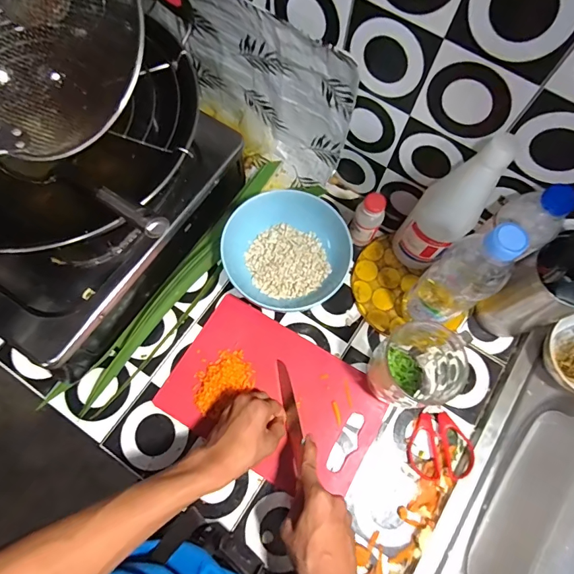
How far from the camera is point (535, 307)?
0.497 meters

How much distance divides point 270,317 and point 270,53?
1.136 feet

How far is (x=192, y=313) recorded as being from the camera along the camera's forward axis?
0.584 m

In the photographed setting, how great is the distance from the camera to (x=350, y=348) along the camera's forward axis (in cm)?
57.3

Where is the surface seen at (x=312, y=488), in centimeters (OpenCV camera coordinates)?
(2.6, 21.0, 41.9)

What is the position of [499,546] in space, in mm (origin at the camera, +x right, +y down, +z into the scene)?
(278, 339, 525)

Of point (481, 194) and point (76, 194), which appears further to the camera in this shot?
point (76, 194)

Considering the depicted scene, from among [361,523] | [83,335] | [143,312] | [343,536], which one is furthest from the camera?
[143,312]

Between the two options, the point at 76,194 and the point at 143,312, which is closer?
the point at 76,194

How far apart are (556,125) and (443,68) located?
0.121 meters

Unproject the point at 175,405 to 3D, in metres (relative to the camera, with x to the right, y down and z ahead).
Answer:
(-0.149, 0.158, 0.538)

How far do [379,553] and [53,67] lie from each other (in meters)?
0.668

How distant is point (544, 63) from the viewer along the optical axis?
0.345m

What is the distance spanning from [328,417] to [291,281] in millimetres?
192

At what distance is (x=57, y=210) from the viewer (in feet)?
1.566

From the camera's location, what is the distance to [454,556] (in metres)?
0.486

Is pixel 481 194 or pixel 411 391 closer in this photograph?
pixel 481 194

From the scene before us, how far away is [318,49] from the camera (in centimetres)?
45.3

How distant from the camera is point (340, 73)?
1.535 feet

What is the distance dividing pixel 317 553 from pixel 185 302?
0.354 meters

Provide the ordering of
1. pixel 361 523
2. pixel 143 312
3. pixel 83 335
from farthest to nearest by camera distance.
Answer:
pixel 143 312, pixel 361 523, pixel 83 335

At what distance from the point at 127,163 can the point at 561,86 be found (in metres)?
0.454

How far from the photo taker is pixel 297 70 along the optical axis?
0.508 meters
